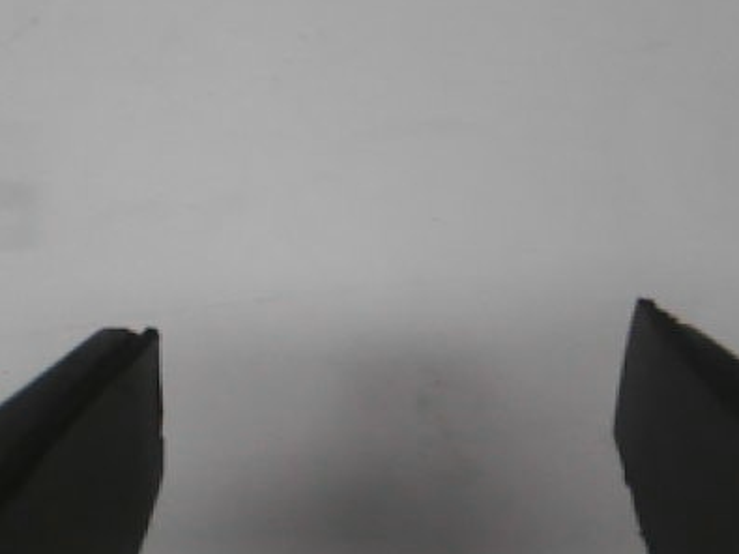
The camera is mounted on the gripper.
At what distance from the camera does the point at (347, 146) appear? (Unit: cm) Round it. Leave out the unit. -> 30
How far would I have to move to get from the point at (137, 324) to the point at (429, 14) in a straight line? (Unit: cm) Round it. Leave out the unit. -> 14
Checking: how far is the point at (429, 14) from my camera right now? (Unit: cm) Round it. Leave out the unit. -> 31
